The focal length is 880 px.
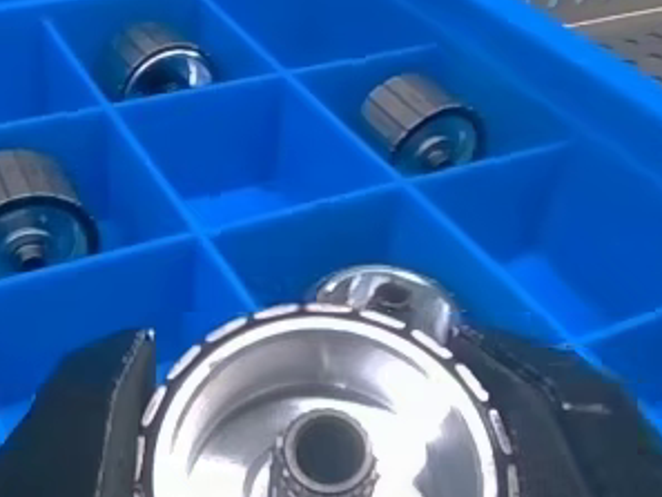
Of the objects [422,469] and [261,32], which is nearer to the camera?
[422,469]

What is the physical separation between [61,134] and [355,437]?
0.148 meters

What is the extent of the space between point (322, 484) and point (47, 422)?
0.086 feet

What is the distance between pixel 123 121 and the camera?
0.215 metres

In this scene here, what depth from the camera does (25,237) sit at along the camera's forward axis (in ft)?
0.622

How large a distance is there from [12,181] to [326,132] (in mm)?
79

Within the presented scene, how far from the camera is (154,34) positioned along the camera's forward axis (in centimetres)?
24.7

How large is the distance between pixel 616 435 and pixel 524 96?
0.166m

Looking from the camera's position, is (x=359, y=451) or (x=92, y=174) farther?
(x=92, y=174)

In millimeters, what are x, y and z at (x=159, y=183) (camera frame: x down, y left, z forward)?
(-14, 38, 191)

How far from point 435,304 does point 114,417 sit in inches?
4.25

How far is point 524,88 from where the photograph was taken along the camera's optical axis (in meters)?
0.233

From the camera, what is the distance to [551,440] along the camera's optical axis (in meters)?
0.080

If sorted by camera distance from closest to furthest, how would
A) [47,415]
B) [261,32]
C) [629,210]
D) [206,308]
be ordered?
[47,415], [206,308], [629,210], [261,32]

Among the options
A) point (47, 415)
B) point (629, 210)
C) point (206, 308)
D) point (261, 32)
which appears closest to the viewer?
point (47, 415)

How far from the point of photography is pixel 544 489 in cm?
8.1

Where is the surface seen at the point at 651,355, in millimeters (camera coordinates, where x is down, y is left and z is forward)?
(22, -64, 186)

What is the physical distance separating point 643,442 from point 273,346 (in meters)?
0.036

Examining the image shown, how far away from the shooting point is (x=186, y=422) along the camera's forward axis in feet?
0.284

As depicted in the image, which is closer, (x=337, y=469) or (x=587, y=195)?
(x=337, y=469)

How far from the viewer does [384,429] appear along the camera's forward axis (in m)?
0.092

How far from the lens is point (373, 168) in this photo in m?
0.210

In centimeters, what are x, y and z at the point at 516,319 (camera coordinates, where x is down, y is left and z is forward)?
(1.4, -3.6, 17.9)
